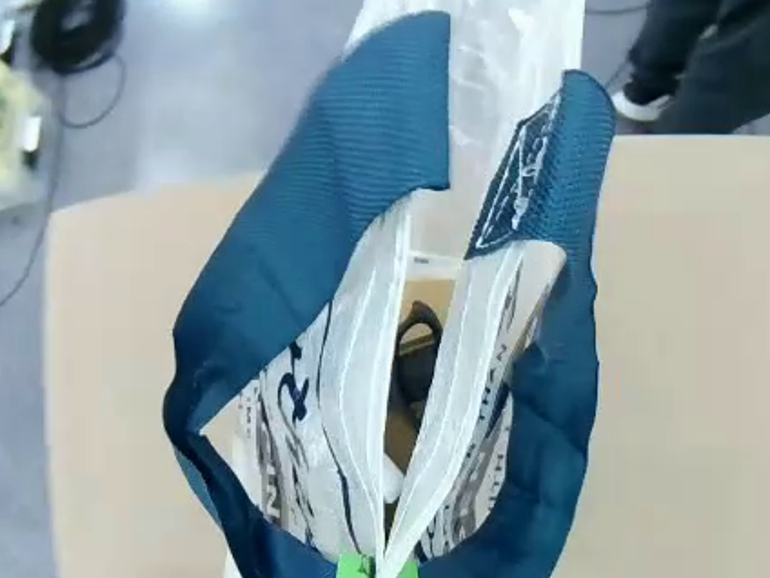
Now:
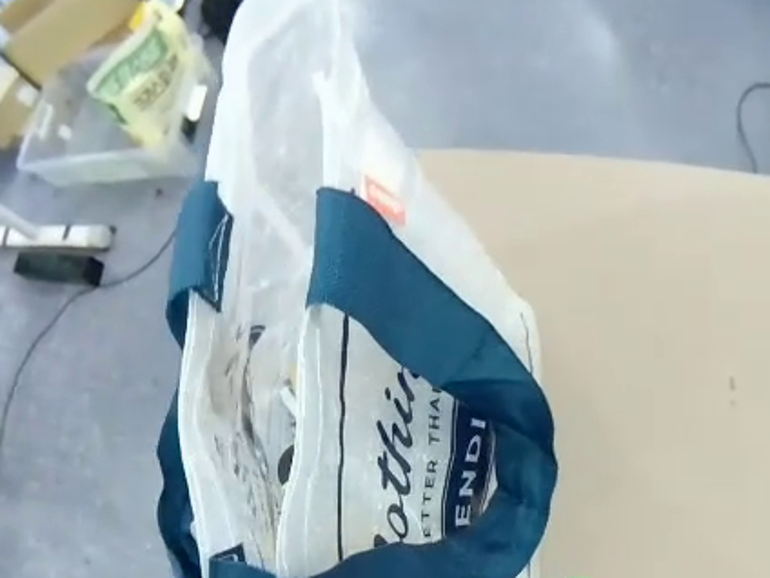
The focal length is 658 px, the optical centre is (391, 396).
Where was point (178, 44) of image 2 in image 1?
[5, 86]
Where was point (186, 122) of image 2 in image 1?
[25, 154]
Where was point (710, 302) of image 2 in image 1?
hidden
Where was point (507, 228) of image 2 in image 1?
[168, 248]
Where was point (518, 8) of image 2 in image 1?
out of view
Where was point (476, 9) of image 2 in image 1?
out of view
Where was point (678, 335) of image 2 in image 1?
hidden
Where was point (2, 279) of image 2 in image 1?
out of view
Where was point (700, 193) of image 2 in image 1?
hidden
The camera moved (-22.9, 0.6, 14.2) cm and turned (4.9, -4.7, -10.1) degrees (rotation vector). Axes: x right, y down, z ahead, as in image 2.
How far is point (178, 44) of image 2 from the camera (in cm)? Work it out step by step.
Match in image 1: (5, 86)
Lens distortion: too large to triangulate
Depth ~ 144.1 cm
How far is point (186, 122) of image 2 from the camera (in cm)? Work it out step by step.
Match in image 1: (25, 154)
Lens distortion: too large to triangulate
Depth ~ 159.5 cm
